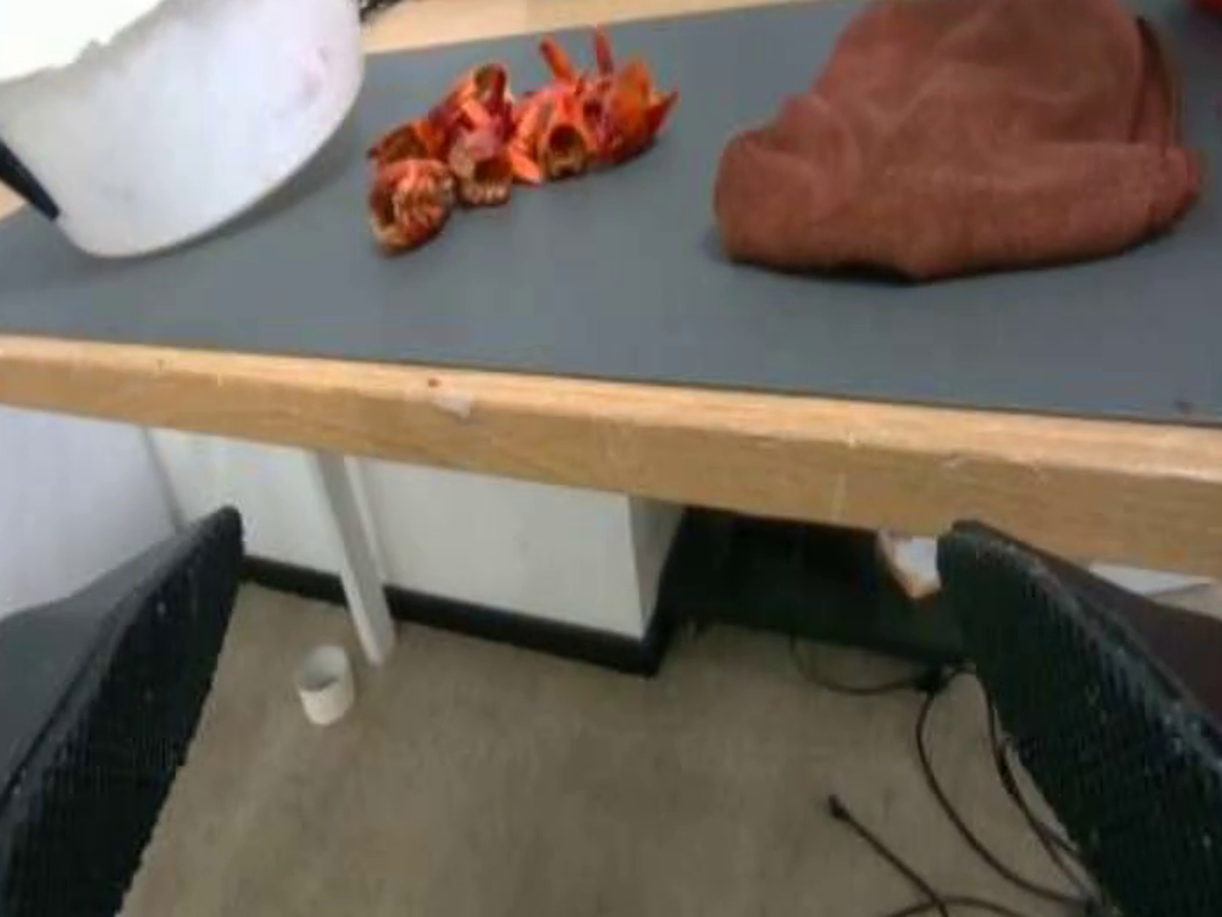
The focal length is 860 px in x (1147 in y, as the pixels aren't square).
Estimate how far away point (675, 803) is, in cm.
111.0
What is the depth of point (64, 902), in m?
0.080
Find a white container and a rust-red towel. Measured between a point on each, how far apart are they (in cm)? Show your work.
White container: at (176, 118), depth ~ 42.1 cm
Rust-red towel: at (984, 127), depth ~ 29.2 cm
Difference across the image ~ 33.2 cm
Depth difference = 42.1 - 29.2 = 12.9 cm
Straight-line distance = sqrt(difference across the image**2 + depth difference**2) = sqrt(33.2**2 + 12.9**2) = 35.6 cm
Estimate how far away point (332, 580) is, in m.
1.537
